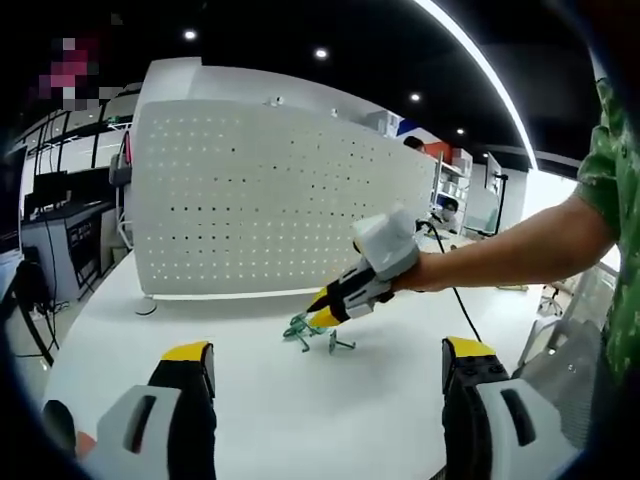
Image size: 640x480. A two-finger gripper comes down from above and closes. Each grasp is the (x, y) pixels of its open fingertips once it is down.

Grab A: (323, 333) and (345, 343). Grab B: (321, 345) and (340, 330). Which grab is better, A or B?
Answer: A

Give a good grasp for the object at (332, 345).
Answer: [[313, 342], [348, 337]]

